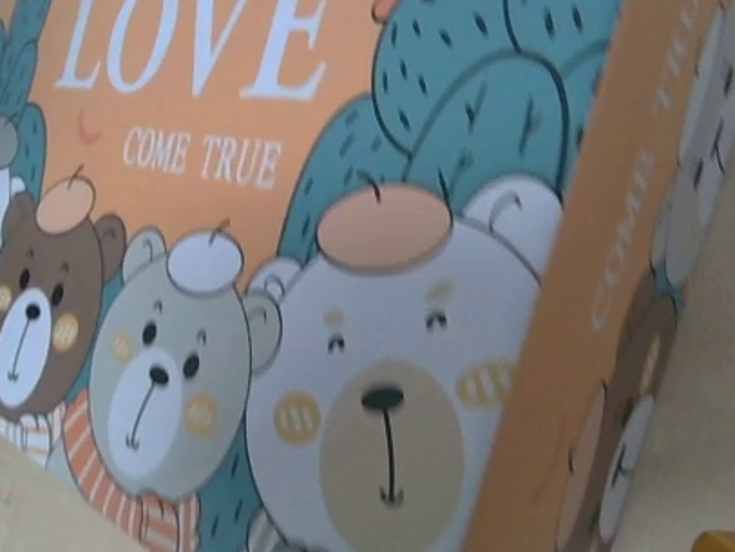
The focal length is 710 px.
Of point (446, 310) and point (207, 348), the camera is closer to point (446, 310).
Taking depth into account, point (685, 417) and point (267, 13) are 108 mm apart.
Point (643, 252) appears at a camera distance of 117 mm.
